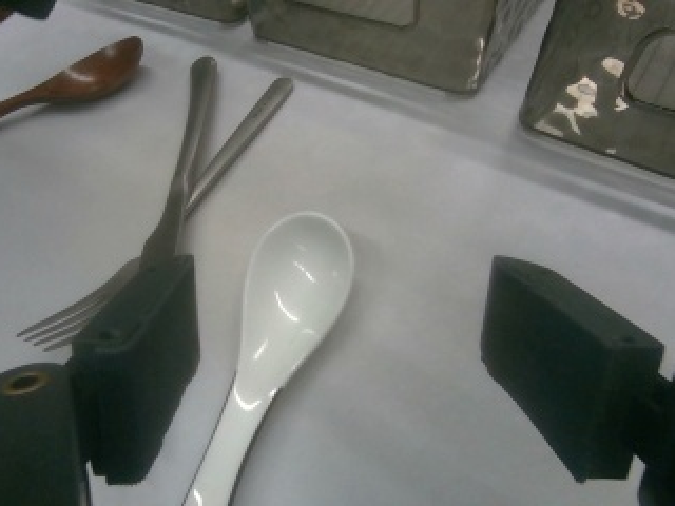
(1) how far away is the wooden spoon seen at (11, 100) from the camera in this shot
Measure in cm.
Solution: 26.5
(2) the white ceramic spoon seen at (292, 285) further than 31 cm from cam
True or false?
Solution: False.
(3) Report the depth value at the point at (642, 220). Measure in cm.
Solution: 19.8
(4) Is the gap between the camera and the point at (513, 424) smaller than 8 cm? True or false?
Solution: False.
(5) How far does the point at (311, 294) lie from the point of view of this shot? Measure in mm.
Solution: 176
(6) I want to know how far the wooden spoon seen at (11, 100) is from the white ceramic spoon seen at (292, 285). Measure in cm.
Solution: 22.9
